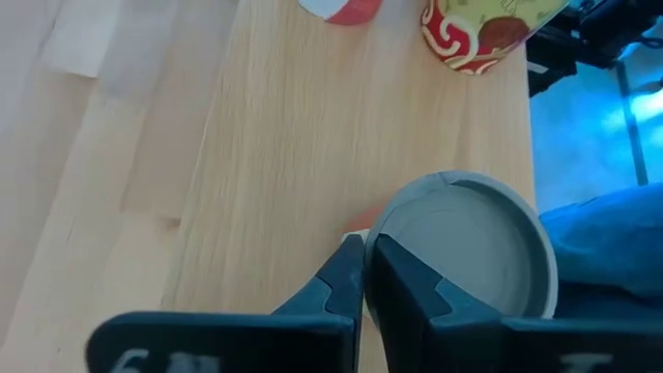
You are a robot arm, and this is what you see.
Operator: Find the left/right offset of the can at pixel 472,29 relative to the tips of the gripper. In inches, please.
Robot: Right: 2.6 inches
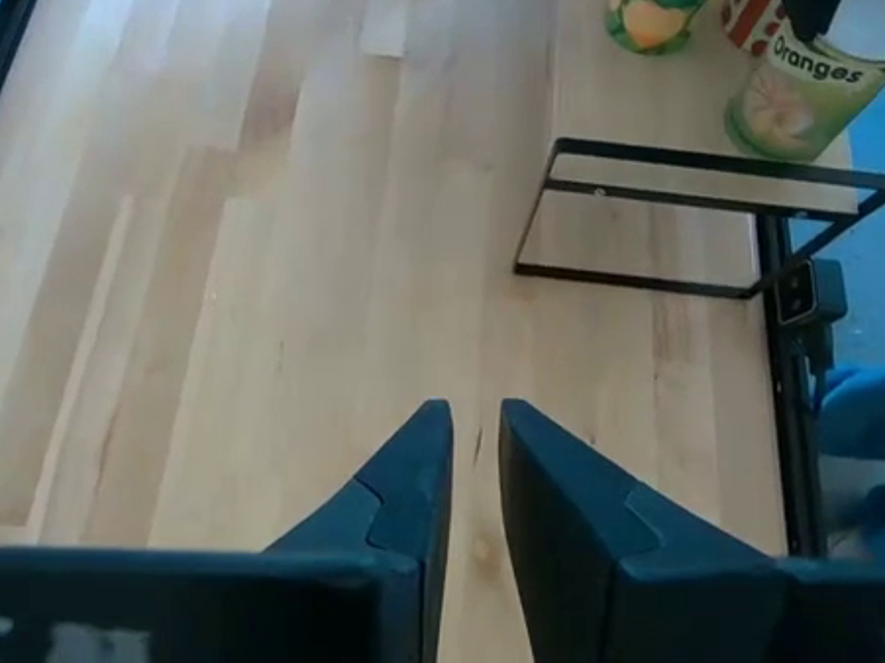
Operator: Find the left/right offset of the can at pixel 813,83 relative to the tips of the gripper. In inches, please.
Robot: Right: 8.2 inches
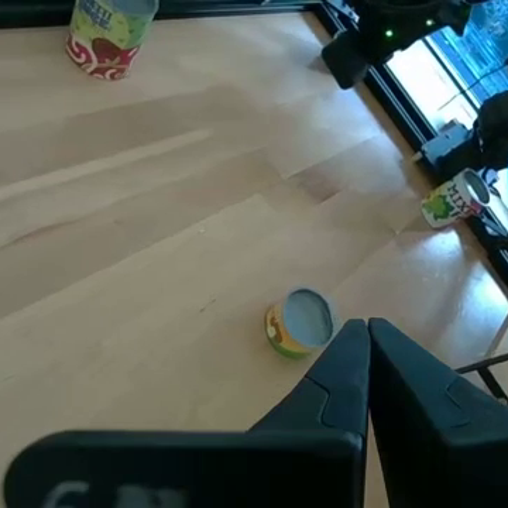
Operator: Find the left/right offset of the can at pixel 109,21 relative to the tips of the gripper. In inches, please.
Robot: Left: 7.8 inches
